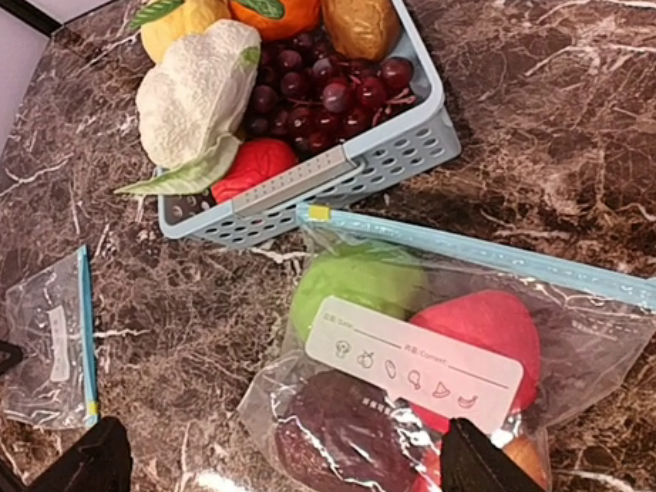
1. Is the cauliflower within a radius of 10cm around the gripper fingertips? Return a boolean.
false
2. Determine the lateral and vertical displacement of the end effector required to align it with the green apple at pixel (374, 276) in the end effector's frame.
right: 4.7cm, down: 5.7cm
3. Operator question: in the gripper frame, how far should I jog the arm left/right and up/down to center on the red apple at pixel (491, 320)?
right: 9.6cm, down: 5.4cm
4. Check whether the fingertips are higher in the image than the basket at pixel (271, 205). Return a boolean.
false
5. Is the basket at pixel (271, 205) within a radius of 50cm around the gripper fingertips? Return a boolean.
true
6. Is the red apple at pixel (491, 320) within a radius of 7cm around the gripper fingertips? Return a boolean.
false
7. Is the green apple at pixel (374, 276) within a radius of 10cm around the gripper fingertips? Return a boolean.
false
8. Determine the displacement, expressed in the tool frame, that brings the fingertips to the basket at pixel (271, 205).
left: 0.9cm, down: 4.5cm, forward: 20.6cm
